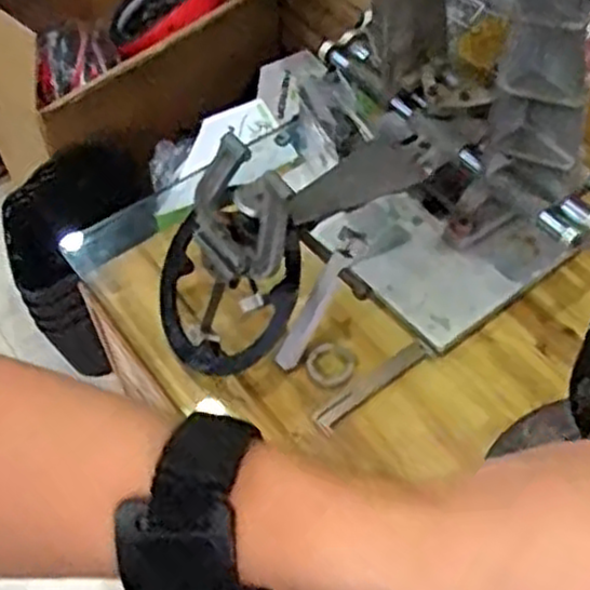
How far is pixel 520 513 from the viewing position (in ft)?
0.778

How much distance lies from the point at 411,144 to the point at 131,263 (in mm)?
343

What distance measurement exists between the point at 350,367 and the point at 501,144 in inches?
10.04

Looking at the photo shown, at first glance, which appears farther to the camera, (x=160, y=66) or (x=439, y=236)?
(x=160, y=66)

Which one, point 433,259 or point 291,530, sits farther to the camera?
point 433,259

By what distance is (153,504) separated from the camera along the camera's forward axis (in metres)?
0.240

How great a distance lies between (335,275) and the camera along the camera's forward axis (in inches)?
28.76

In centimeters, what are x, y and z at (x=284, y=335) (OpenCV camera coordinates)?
(-0.9, 3.7, 75.0)

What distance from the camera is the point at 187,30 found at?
5.520 ft

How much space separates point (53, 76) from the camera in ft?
5.706

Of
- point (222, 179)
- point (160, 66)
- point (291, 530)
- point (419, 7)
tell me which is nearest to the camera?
point (291, 530)

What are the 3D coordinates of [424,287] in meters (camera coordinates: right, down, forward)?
(0.131, -0.007, 0.822)

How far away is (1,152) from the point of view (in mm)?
2072

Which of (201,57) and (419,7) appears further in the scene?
(201,57)

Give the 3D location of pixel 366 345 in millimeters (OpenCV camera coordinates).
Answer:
(73, 51, 831)

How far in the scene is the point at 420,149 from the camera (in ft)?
2.790

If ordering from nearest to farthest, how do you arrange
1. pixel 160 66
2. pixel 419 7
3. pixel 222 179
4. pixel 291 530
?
1. pixel 291 530
2. pixel 222 179
3. pixel 419 7
4. pixel 160 66

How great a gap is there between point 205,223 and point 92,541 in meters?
0.470

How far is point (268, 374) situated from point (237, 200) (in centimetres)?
17.2

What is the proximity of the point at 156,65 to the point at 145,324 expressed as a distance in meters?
0.893

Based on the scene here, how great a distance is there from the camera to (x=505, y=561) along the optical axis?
233 mm

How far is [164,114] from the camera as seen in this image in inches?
69.05

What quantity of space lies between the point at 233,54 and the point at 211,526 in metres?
1.650
